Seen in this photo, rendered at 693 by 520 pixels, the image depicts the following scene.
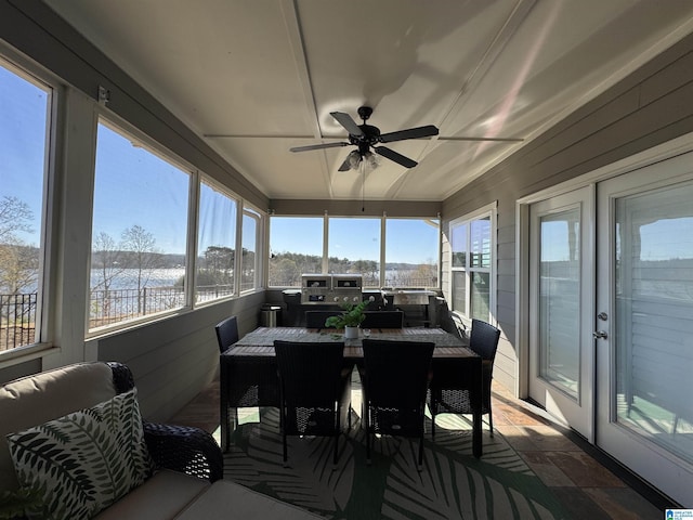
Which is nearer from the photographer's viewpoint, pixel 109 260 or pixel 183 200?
pixel 109 260

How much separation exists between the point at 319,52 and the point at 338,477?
104 inches

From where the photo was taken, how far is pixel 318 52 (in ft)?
5.90

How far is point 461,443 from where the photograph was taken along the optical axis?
2.30 m

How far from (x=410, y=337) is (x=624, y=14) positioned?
2398 mm

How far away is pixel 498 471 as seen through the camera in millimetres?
1971

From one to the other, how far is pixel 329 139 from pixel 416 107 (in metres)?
0.93

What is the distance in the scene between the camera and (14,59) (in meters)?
1.34

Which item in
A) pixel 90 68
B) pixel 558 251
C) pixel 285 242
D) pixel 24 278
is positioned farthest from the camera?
pixel 285 242

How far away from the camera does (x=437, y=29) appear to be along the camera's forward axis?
1608mm

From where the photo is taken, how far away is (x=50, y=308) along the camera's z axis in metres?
1.54

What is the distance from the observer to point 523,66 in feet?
6.15

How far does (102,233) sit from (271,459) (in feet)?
6.16

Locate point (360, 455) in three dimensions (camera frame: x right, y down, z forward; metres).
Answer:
(0.10, 1.39, 2.13)

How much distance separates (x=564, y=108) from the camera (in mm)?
2391

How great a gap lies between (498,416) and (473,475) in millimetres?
940

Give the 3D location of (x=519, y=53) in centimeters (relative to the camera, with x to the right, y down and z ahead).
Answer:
(101, -121, 176)

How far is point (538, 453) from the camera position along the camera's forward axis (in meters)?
2.17

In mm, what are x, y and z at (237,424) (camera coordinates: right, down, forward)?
(-917, 1382, 2529)

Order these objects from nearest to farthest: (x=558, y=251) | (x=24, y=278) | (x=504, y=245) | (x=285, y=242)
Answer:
(x=24, y=278) → (x=558, y=251) → (x=504, y=245) → (x=285, y=242)

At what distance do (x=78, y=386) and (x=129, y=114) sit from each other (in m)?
1.73

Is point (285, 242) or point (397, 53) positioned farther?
point (285, 242)

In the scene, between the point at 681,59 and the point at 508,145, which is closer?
the point at 681,59
